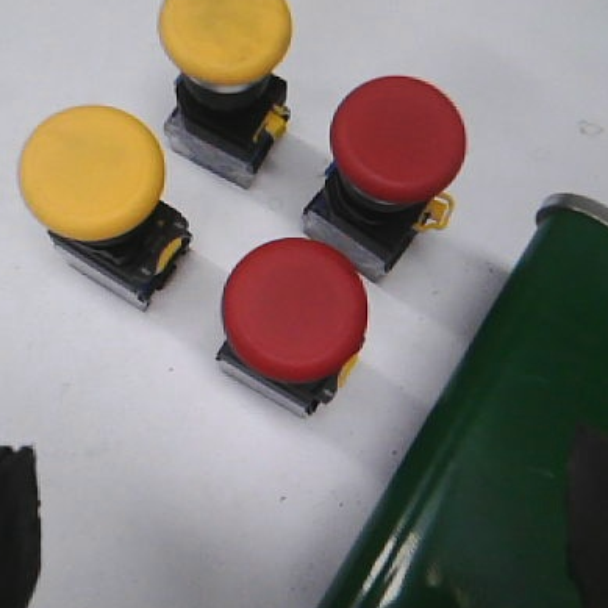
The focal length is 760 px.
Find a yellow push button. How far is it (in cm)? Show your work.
Location: (225, 28)
Edge pixels: (160, 30), (291, 30)
Size in the image = 291 − 160 = 131 px
True size ≈ 3.7 cm
Depth = focal length × true size / size in the image = 760 × 3.7 / 131 = 21.5 cm
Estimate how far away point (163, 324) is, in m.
0.27
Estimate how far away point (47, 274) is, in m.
0.27
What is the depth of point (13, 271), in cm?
27.0
